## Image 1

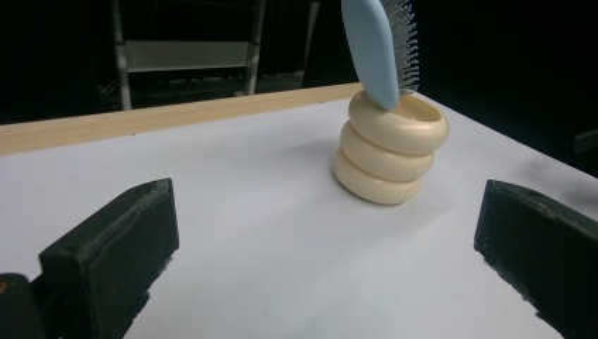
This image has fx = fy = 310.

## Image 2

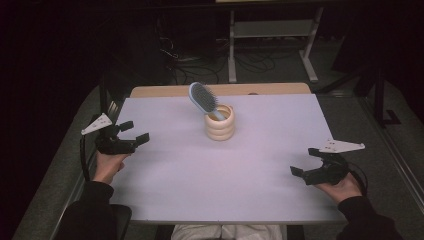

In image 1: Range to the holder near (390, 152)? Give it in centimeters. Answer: 29.6
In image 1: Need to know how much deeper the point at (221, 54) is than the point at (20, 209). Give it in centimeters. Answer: 151.4
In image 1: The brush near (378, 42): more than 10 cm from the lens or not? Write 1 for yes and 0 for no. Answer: 1
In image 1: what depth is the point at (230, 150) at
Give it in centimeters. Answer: 35.7
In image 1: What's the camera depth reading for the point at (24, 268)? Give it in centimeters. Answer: 19.9
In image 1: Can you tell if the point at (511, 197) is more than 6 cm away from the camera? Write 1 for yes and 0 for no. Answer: 1
